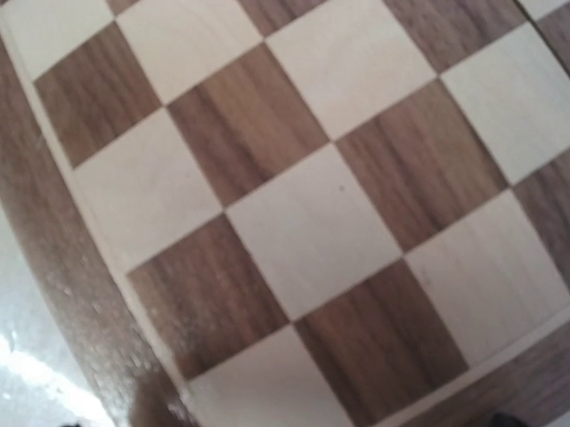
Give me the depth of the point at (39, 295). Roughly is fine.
0.11 meters

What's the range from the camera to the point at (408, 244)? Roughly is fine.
0.10 meters

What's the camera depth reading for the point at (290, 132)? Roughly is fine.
0.10 meters

